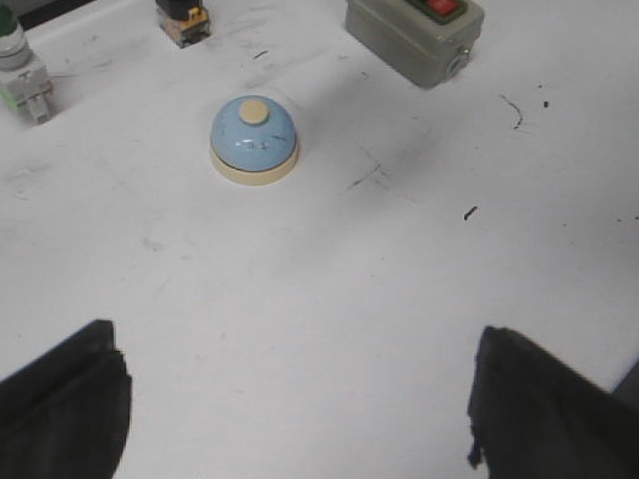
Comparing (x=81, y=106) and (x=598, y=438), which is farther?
(x=81, y=106)

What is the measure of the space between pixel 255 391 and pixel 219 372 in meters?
0.024

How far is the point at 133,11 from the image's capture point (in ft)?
1.635

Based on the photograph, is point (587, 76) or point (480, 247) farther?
point (587, 76)

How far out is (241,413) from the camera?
33.8 centimetres

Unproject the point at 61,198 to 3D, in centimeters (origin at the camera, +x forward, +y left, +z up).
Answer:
(39.9, 17.3, 2.7)

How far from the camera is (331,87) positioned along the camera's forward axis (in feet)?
1.556

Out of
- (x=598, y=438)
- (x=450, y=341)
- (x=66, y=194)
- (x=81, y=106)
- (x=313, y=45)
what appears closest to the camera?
(x=598, y=438)

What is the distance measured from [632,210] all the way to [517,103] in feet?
0.392

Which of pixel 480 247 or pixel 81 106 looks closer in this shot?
pixel 480 247

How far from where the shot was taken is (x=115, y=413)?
102 mm

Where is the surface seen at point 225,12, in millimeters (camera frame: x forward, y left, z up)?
(508, 80, 193)

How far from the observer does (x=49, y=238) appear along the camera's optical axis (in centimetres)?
38.3

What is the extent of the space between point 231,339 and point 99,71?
24.5 cm

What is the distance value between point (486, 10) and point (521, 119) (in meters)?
0.127

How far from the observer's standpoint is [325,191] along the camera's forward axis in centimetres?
42.3

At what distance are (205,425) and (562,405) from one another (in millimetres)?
278

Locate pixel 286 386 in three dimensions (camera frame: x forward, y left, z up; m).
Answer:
(0.348, 0.019, -0.085)

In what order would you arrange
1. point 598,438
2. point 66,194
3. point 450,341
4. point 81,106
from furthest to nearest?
point 81,106, point 66,194, point 450,341, point 598,438

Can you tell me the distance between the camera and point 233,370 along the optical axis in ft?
1.149

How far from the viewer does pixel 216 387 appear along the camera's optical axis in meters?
0.344

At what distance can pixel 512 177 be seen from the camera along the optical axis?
44.5cm

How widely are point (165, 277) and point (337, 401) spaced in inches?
5.17
